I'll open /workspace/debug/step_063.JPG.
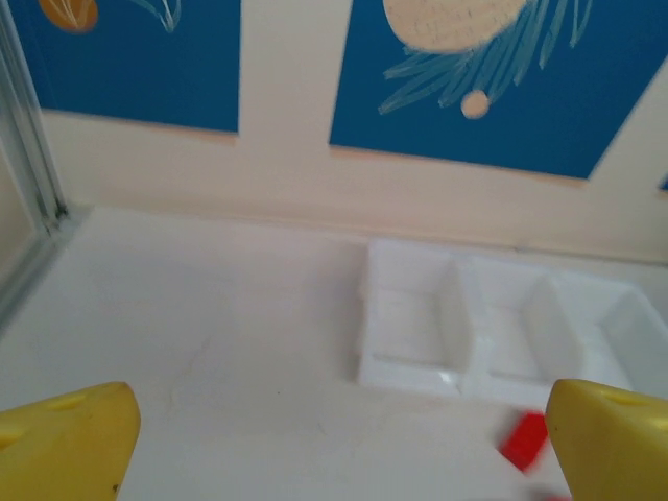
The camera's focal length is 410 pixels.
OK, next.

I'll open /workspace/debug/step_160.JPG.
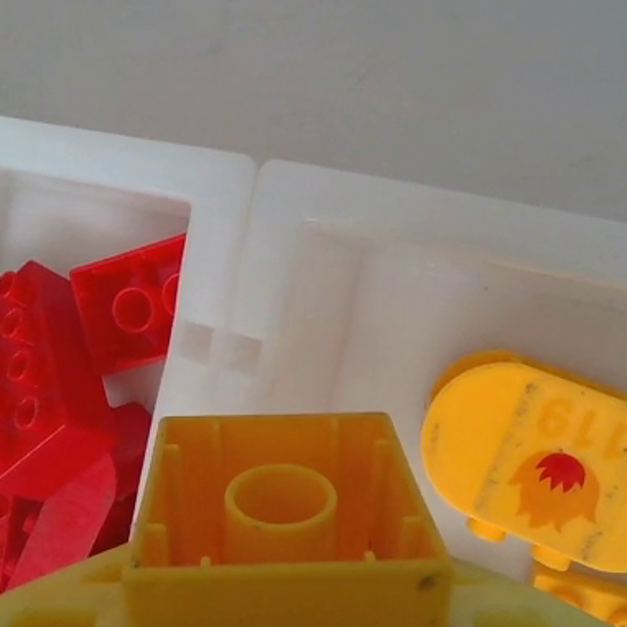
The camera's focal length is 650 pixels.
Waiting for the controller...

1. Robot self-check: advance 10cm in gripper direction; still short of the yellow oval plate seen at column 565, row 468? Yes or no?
No.
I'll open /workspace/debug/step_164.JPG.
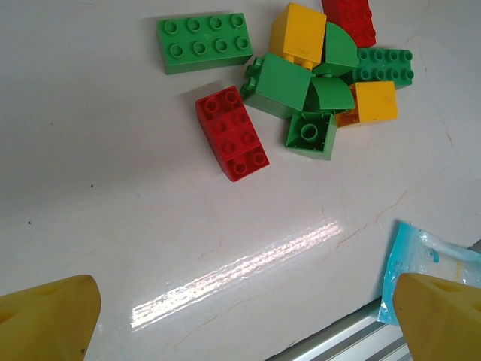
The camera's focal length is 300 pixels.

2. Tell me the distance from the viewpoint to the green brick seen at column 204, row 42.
Around 20.5cm.
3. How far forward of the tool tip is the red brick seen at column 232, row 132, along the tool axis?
Around 13.6cm.
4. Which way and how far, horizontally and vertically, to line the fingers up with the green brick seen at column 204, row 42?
Left 2.8cm, up 7.0cm.
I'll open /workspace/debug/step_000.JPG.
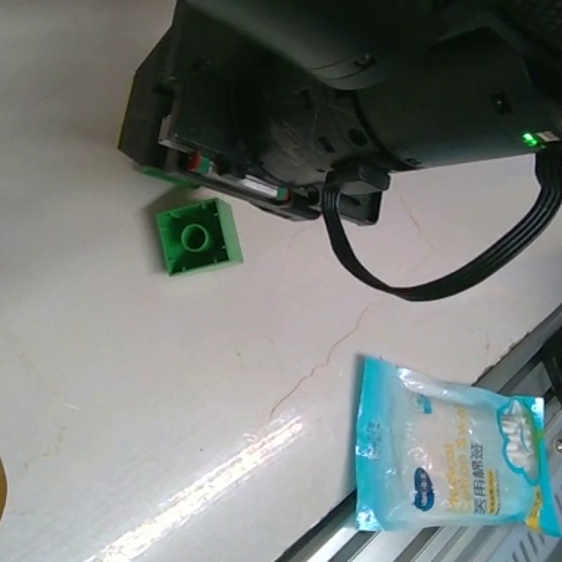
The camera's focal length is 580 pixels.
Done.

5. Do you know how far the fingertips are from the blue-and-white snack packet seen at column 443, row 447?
Around 29.2cm.
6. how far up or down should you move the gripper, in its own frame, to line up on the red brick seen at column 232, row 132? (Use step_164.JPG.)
Up 1.1cm.
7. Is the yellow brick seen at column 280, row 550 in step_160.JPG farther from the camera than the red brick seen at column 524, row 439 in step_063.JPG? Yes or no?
No.
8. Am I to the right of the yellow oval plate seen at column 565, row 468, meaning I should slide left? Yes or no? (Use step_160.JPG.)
No.
